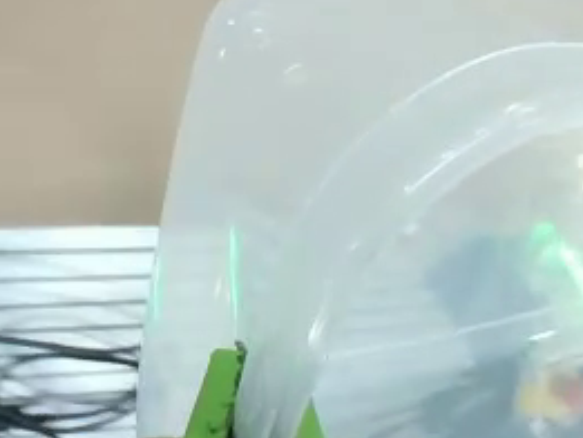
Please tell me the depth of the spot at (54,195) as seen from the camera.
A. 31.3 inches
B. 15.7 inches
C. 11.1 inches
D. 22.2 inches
B. 15.7 inches
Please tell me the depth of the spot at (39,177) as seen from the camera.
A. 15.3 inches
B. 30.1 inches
A. 15.3 inches
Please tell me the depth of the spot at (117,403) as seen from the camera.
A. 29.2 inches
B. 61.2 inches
A. 29.2 inches
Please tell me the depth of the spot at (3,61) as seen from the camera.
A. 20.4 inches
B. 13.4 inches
B. 13.4 inches
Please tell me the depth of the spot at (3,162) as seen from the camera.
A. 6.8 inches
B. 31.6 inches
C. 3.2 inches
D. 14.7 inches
D. 14.7 inches
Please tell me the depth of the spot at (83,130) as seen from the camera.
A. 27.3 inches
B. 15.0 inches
B. 15.0 inches
